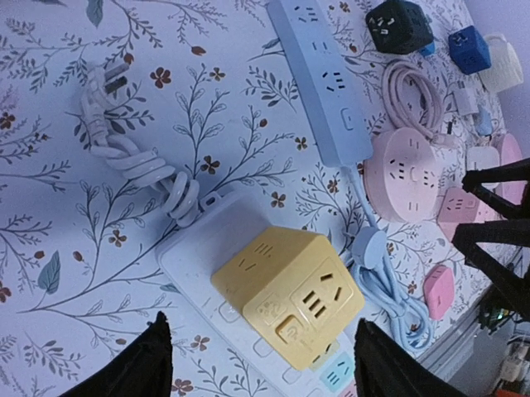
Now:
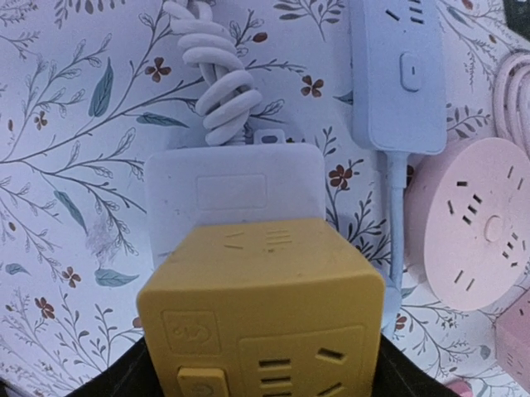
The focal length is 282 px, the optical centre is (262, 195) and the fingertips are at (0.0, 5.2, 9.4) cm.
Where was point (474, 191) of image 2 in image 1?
[399, 161]
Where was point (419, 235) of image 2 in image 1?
[384, 196]
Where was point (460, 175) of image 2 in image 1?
[389, 158]
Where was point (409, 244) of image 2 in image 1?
[378, 204]
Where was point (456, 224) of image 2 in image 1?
[398, 182]
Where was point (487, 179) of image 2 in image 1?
[401, 152]
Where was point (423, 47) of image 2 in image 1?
[350, 101]
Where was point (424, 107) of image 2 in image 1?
[358, 135]
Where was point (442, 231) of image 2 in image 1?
[394, 188]
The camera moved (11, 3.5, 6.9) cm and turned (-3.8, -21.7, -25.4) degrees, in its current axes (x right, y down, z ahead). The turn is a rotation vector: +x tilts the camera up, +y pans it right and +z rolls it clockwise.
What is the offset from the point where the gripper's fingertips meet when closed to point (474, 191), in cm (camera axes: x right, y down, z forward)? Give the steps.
In image 1: (399, 161)
Lens distortion: too large to triangulate
Depth ≈ 11.6 cm
Right of the camera ≈ 10.8 cm
Down from the camera ≈ -0.2 cm
Offset = (right, down, depth) - fingertips = (10.8, -0.2, 11.6) - (0.0, 5.2, 9.4) = (10.8, -5.4, 2.2) cm
Would the fingertips close on that exact spot? no
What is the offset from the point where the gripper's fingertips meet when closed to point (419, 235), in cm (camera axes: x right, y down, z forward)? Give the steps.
In image 1: (384, 196)
Lens distortion: significant, but it mostly cancels in the depth
Without the rotation = (384, 196) rotated by (3.8, 21.7, 25.4) degrees = (526, 270)
Shift in x = 526 - 419 = 107 px
Pixels from centre = 526 - 262 = 264 px
Depth = (focal length * move right - pixels from centre * move ahead) / shift = (282 * 11 - 264 * 6.9) / 107 = (3102 - 1821.6) / 107 = 1280.4 / 107 = 12.0 cm
Right of the camera ≈ 7.5 cm
Down from the camera ≈ 1.9 cm
Offset = (right, down, depth) - fingertips = (7.5, 1.9, 12.0) - (0.0, 5.2, 9.4) = (7.5, -3.3, 2.6) cm
Would the fingertips close on that exact spot? no
